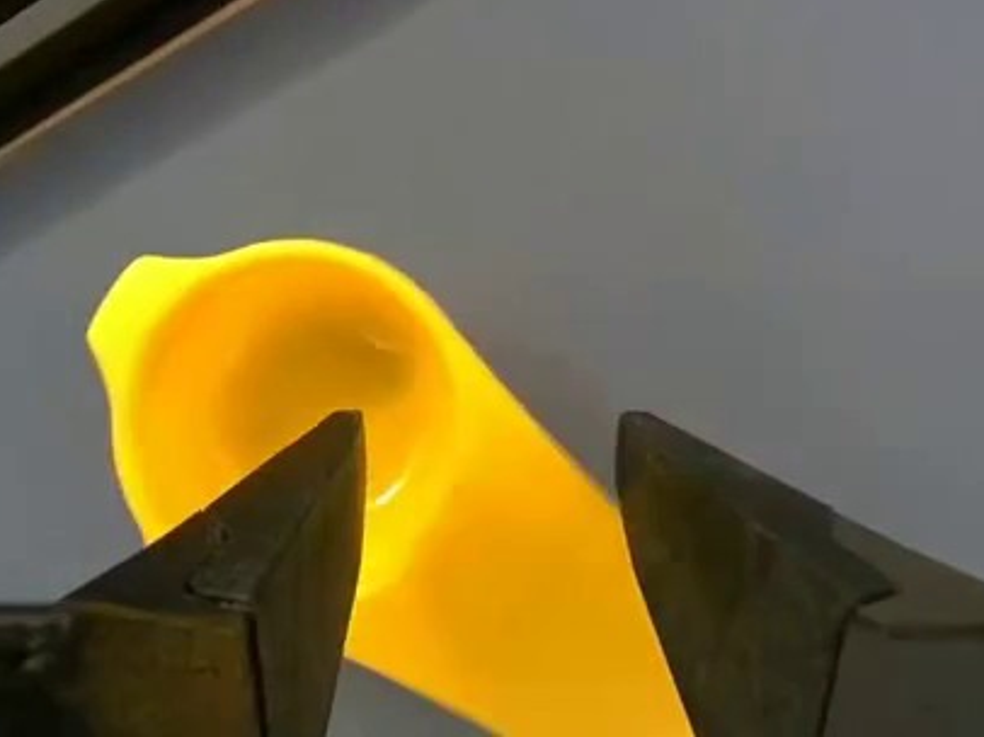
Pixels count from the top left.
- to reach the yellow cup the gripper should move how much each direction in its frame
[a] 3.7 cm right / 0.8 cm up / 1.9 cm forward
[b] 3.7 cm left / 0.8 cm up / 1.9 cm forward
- b
